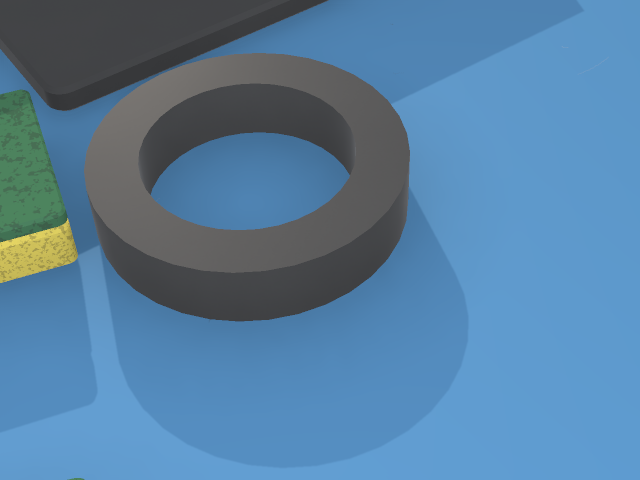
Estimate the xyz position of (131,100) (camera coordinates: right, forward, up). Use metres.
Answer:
(-0.069, 0.413, 0.051)

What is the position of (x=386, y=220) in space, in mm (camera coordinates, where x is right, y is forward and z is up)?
(22, 372, 6)

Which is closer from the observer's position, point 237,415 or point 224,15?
point 237,415

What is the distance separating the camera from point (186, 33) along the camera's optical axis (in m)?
0.461

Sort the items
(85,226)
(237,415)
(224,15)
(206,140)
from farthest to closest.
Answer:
(224,15) > (206,140) > (85,226) > (237,415)

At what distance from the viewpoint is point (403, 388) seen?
1.147ft

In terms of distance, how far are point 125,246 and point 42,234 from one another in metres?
0.031

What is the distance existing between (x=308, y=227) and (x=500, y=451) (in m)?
0.094

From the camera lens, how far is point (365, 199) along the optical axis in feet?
1.226

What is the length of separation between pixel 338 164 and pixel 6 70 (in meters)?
0.151

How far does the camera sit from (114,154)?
39.3cm

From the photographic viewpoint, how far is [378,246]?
37.6 cm

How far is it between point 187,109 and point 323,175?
0.184ft

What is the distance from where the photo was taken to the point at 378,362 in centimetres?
35.7

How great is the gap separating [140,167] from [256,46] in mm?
103

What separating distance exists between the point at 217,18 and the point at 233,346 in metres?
0.165

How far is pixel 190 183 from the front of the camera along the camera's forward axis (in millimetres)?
417

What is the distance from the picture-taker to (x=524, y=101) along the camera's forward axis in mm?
444

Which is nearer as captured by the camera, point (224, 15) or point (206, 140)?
point (206, 140)

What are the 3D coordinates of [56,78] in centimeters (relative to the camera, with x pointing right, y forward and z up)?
(-10.4, 44.3, 6.4)

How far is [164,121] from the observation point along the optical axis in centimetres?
40.9

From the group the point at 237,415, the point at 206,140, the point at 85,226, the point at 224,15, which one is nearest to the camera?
the point at 237,415
